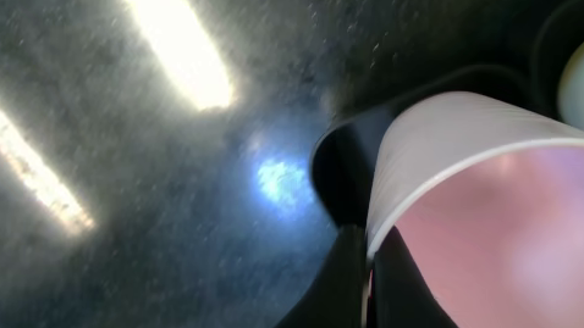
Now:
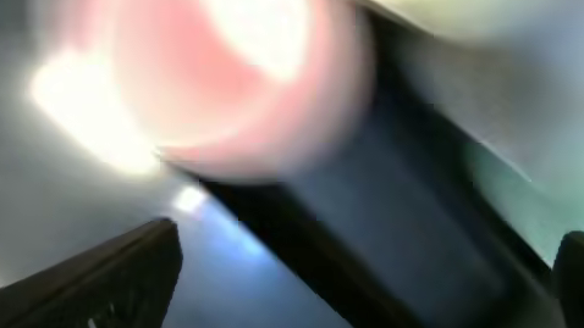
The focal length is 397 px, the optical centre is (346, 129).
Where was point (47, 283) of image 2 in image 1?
on the gripper
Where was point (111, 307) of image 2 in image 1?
on the gripper
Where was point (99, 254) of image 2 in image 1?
on the gripper
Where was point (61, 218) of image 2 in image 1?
[218, 256]
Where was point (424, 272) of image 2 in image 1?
out of view
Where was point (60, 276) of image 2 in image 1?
on the gripper
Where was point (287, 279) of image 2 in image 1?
out of view
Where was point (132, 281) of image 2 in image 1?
on the gripper
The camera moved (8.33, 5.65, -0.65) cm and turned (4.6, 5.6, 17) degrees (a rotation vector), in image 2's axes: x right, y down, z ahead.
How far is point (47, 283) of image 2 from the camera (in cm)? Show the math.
Same point in image 1: it moves with the camera, so can't triangulate
Depth ≈ 7.3 cm
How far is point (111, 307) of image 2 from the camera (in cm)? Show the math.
Same point in image 1: it moves with the camera, so can't triangulate
Depth ≈ 8.2 cm
